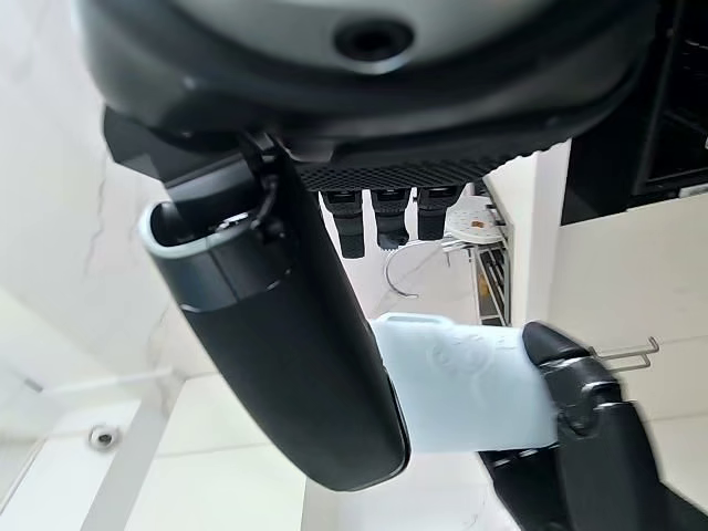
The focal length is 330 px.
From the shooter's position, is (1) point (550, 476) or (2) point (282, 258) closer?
(2) point (282, 258)

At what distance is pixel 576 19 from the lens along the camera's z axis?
0.141 ft

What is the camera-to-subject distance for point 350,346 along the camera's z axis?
0.08m

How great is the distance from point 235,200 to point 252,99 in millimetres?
19

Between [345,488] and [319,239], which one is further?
[345,488]

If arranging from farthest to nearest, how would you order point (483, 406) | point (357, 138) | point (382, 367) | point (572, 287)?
point (572, 287) → point (483, 406) → point (382, 367) → point (357, 138)

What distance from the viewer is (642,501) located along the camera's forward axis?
121 millimetres

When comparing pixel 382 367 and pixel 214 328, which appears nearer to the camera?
pixel 214 328

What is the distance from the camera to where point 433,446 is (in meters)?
0.17

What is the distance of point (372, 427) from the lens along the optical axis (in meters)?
0.09

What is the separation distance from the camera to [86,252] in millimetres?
944

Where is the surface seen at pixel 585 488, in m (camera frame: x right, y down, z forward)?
(0.098, 0.088, 0.140)

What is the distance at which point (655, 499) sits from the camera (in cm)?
12.1

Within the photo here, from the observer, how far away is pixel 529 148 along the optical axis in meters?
0.06

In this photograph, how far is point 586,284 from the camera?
0.63 metres

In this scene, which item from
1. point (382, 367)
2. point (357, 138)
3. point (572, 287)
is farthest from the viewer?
point (572, 287)

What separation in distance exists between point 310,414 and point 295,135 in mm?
59

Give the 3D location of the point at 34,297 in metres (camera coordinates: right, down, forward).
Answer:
(-0.976, 0.057, 1.026)

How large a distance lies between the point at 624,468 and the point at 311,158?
0.516 feet

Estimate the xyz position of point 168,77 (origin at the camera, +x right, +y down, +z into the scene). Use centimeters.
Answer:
(-2.5, -2.7, 4.5)

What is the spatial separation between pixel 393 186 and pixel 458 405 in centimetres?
12.1

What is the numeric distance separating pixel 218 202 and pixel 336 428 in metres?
0.06

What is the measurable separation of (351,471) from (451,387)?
0.09 metres
